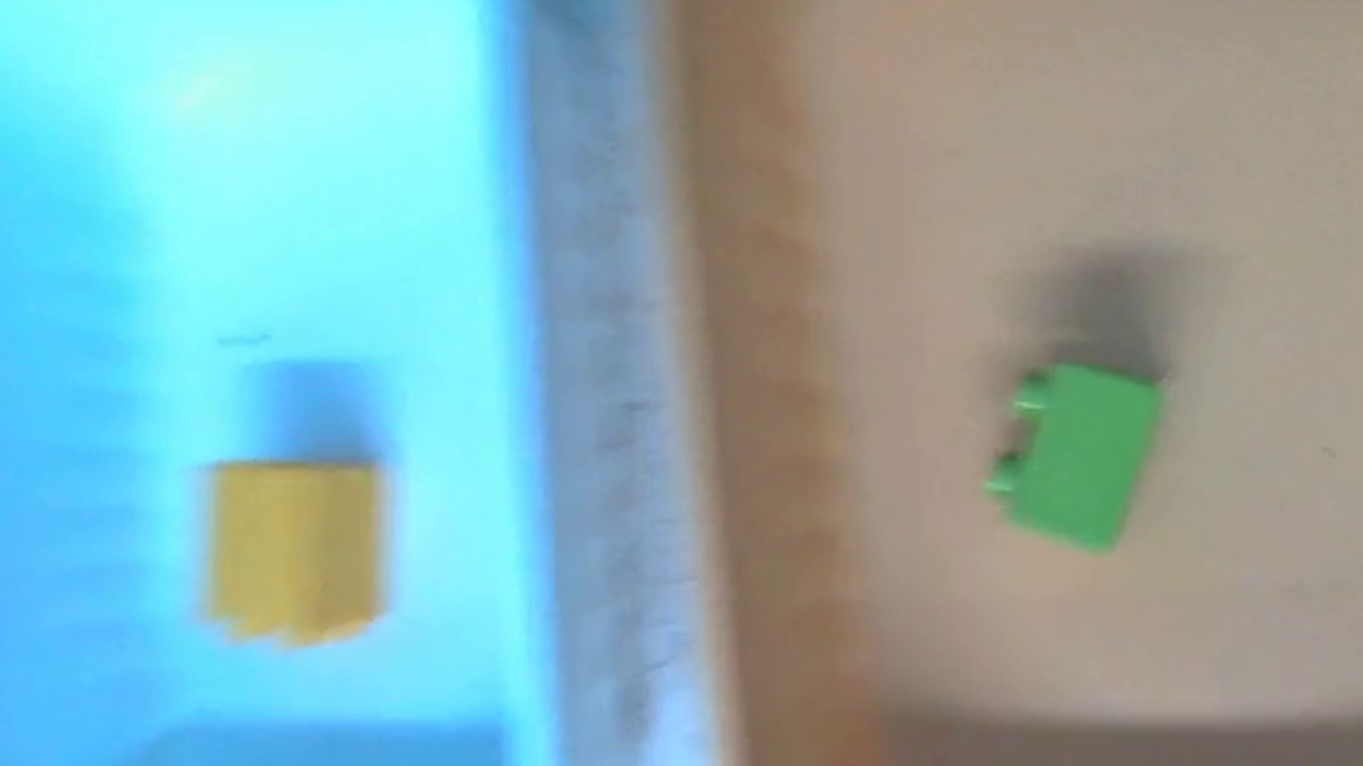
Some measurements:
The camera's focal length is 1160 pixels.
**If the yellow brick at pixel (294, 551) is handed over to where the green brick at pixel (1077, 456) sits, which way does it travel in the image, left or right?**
Right.

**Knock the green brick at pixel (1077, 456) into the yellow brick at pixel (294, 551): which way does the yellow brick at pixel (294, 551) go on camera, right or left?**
Left.

